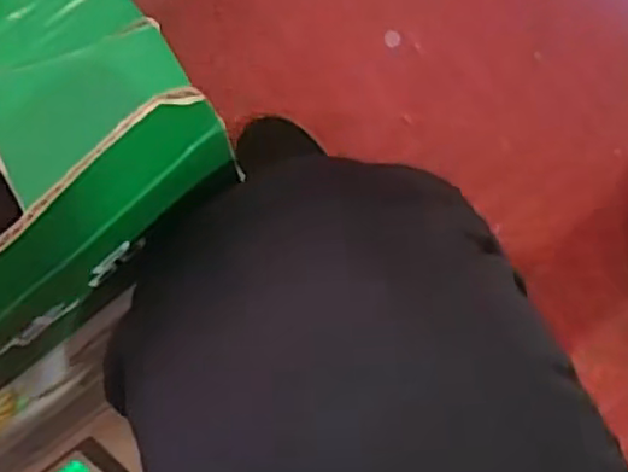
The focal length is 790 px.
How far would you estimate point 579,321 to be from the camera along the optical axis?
666 millimetres

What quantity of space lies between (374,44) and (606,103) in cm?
21.0

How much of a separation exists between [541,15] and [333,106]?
0.666 ft

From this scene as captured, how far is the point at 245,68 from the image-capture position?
675 mm

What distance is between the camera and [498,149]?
0.679 m

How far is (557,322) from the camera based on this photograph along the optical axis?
66.6 centimetres

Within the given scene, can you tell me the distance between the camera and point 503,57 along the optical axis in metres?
0.686

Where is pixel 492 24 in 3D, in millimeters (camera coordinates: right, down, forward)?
(156, -185, 688)

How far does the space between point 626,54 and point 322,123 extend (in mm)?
275

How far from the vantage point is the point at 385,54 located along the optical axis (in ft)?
2.210

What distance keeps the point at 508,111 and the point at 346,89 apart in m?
0.141

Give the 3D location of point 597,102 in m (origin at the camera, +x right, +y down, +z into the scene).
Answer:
(0.247, -0.117, 0.686)

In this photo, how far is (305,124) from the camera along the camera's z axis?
26.61 inches

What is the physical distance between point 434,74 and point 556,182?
0.141 metres

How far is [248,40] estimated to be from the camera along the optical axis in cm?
67.5

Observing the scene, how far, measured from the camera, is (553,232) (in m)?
0.677

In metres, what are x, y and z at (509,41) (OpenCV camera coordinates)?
(0.171, -0.171, 0.688)

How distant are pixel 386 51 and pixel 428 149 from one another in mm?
91
